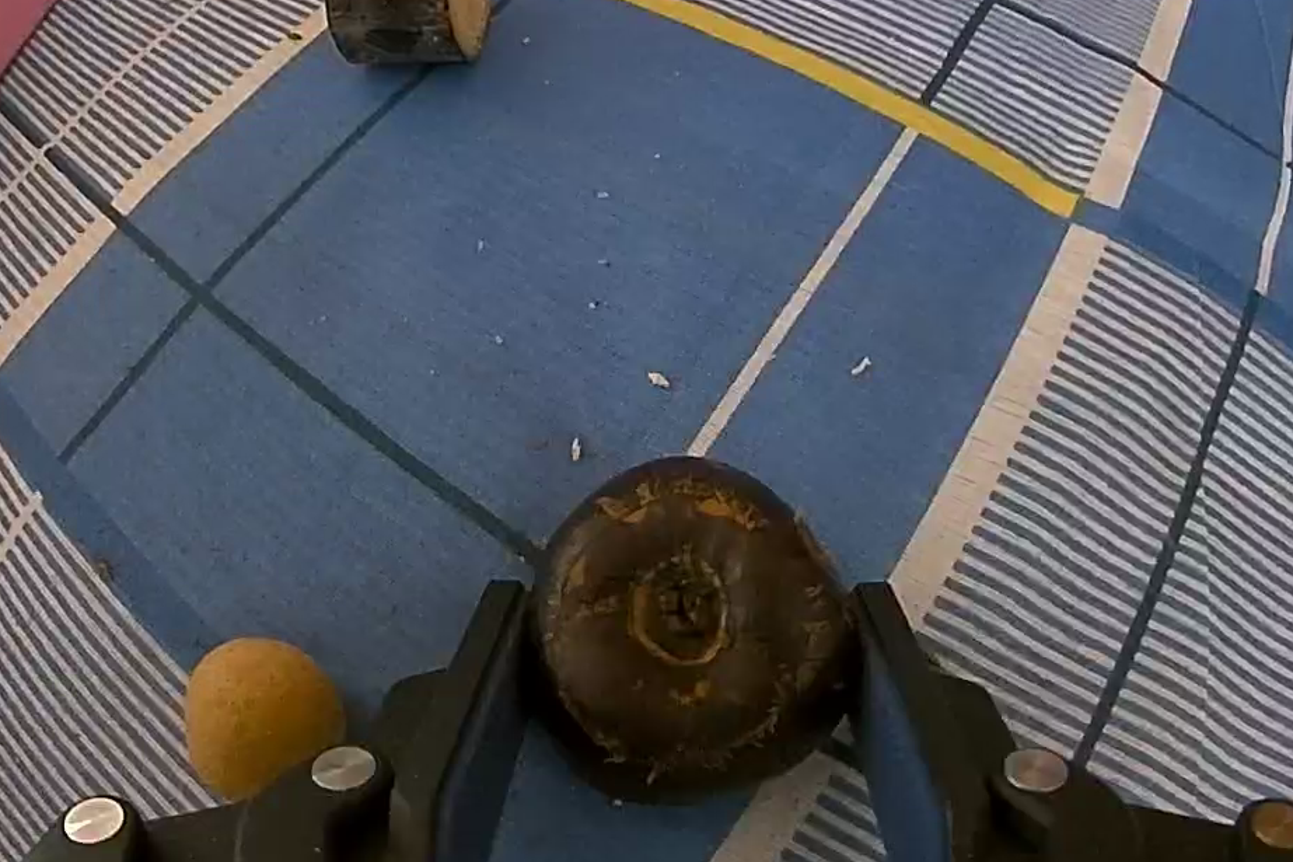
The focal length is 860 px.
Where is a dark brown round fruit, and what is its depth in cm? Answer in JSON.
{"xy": [692, 620], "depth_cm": 10.1}
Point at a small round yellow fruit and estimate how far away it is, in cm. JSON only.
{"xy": [265, 708], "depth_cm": 9.8}
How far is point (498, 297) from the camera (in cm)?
14.7
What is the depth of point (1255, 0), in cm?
18.5
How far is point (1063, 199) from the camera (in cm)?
15.5
